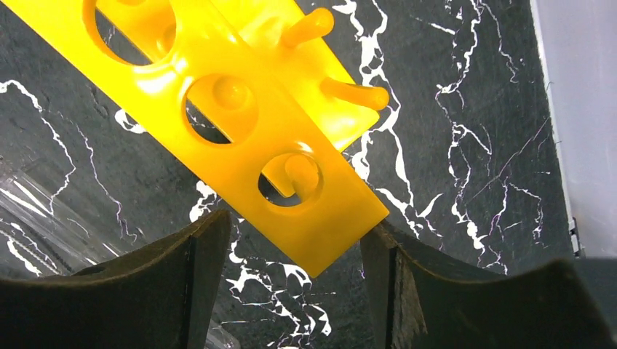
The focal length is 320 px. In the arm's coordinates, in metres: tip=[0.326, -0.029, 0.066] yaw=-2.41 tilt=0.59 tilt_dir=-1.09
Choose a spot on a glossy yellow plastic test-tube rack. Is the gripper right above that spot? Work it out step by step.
Glossy yellow plastic test-tube rack: at (313, 229)
Where the gripper would land: (292, 215)
Error right in the image ≈ 0.003 m
Error up in the image ≈ 0.011 m, ignoring height (the point only appears below the landing spot because of the viewpoint)
Image right, in the arm's axes = (cos(yaw), sin(yaw)) = (cos(-2.41), sin(-2.41)) = (-0.744, -0.668)
Image up, in the arm's axes = (-sin(yaw), cos(yaw)) = (0.668, -0.744)
Move = error right × image right + error up × image up = 0.003 × (-0.744, -0.668) + 0.011 × (0.668, -0.744) = (0.005, -0.010) m
Goal = tip + move = (0.326, -0.029) + (0.005, -0.010) = (0.331, -0.039) m
Length of the move = √(0.005² + (-0.010)²) = 0.011 m
Lined up (within 0.02 m)? 0.011 < 0.02, so yes
